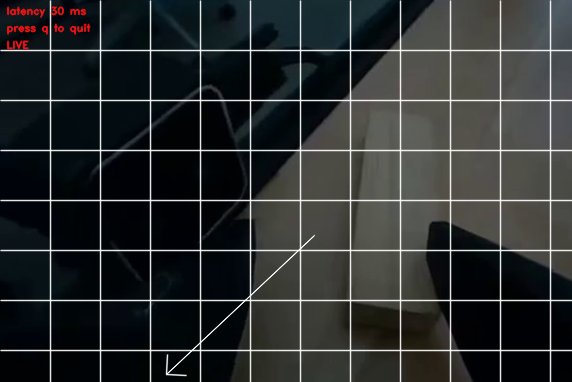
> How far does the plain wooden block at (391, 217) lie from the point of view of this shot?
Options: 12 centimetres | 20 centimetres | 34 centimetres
12 centimetres
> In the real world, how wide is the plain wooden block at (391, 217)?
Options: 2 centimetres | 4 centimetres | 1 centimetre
2 centimetres
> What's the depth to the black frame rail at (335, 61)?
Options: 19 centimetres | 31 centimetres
19 centimetres
